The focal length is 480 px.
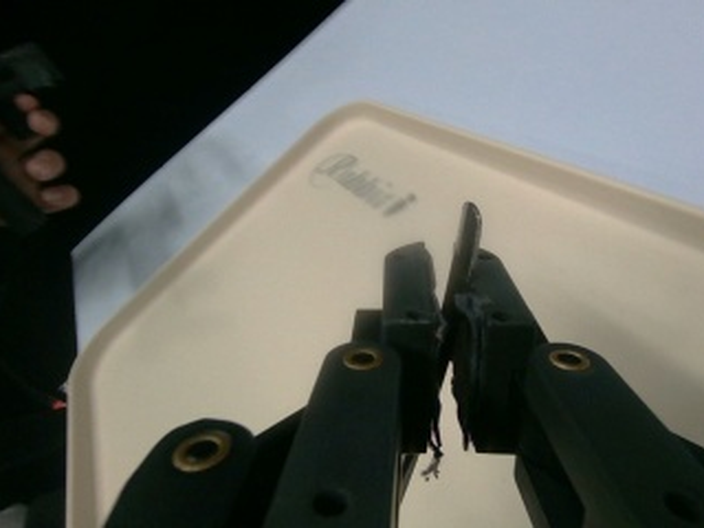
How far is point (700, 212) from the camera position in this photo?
0.146 metres

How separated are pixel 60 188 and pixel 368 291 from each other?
29.8 cm

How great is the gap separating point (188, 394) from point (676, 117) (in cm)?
26.8

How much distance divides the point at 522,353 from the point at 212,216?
1.119 feet

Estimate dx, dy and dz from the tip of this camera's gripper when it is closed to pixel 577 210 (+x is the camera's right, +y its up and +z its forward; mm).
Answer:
(74, 28, 76)

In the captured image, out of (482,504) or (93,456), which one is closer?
(482,504)

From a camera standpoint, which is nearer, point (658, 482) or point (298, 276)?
point (658, 482)

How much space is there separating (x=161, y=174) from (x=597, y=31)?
0.426 metres

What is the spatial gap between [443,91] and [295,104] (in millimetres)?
170

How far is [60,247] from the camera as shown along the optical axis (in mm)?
524

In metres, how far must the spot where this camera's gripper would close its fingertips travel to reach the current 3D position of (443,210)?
0.129

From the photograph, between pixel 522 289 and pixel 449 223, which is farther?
pixel 449 223

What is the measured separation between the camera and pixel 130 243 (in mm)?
445

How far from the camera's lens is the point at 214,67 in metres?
0.563

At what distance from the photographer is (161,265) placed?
0.381 m

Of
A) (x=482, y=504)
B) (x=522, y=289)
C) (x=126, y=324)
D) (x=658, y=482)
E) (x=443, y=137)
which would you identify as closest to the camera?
(x=658, y=482)

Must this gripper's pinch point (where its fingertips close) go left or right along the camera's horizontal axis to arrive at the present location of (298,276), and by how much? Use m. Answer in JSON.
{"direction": "left", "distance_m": 0.047}

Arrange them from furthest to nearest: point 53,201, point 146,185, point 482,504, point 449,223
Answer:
point 146,185 > point 53,201 > point 449,223 > point 482,504

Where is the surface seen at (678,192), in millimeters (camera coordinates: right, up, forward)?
(122, 27, 169)

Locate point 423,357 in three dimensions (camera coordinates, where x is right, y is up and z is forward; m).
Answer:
(0.011, -0.015, 0.074)

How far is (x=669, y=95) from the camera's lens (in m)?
0.198

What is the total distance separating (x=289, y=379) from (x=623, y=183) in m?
0.163

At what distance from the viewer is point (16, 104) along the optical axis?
1.160ft

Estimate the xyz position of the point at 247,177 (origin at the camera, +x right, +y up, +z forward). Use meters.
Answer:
(-0.083, 0.070, 0.393)

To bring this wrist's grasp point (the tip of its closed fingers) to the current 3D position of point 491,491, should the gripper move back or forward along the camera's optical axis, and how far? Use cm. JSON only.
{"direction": "forward", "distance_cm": 3.3}

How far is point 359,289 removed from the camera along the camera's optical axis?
9.21 inches

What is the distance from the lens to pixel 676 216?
0.153 meters
